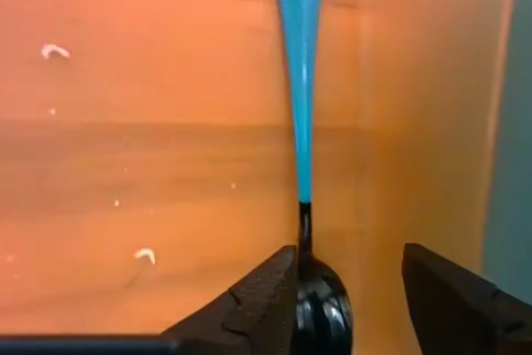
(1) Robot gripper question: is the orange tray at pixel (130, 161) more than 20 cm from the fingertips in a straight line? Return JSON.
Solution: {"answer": false}
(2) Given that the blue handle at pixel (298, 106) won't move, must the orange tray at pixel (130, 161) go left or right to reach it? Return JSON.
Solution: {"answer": "right"}
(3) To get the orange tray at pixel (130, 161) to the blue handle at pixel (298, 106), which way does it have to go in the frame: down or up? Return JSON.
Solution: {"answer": "up"}
